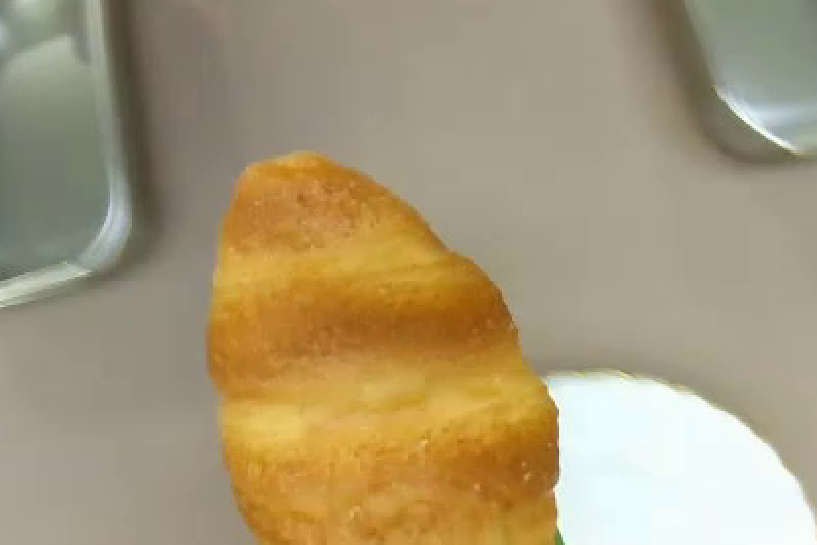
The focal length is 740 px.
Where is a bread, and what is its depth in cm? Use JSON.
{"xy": [389, 424], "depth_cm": 10.5}
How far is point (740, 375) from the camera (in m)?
0.297
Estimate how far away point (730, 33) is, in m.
0.294
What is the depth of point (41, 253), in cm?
33.2
